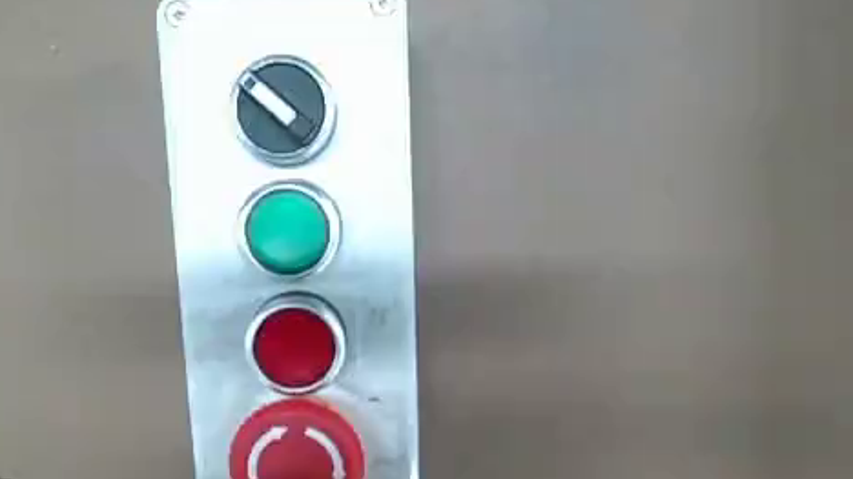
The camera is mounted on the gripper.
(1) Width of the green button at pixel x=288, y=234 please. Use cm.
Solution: 2.3 cm
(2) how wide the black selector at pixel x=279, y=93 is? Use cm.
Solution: 2.4 cm
